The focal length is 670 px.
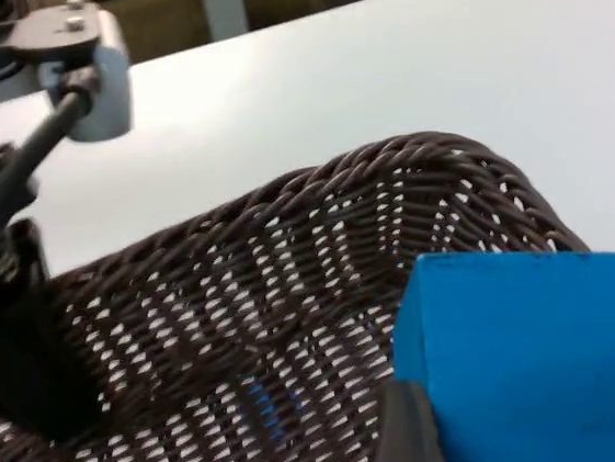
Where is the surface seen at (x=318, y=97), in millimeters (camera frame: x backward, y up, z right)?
(-614, 122, 10)

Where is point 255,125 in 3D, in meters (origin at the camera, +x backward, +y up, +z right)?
(-0.598, 0.094, -0.046)

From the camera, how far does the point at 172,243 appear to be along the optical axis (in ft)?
0.877

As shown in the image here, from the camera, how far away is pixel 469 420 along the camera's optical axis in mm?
98

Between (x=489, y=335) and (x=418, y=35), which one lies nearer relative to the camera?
(x=489, y=335)

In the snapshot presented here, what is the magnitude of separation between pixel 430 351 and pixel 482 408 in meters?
0.011

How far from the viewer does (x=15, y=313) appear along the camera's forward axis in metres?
0.208

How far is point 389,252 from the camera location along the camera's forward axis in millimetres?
316

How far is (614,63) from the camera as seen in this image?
610 mm

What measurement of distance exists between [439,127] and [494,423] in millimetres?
504

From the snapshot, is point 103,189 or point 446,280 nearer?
point 446,280

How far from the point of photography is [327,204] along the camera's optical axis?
287mm

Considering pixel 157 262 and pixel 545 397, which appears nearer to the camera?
pixel 545 397

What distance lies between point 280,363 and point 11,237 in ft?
0.468

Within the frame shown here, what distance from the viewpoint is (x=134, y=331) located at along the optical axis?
0.279m

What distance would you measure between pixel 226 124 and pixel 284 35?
13.0 centimetres

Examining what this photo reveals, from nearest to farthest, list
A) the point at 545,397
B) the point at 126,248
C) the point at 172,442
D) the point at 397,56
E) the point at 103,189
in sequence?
the point at 545,397 → the point at 126,248 → the point at 172,442 → the point at 103,189 → the point at 397,56

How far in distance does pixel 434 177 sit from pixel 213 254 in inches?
3.94

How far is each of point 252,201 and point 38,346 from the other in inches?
3.82

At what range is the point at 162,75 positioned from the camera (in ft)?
2.127

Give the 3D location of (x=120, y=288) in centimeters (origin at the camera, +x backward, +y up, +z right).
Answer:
(-26.5, -2.3, -7.4)

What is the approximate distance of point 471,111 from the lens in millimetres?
588

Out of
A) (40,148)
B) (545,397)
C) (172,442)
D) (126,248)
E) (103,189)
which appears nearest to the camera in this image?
(545,397)
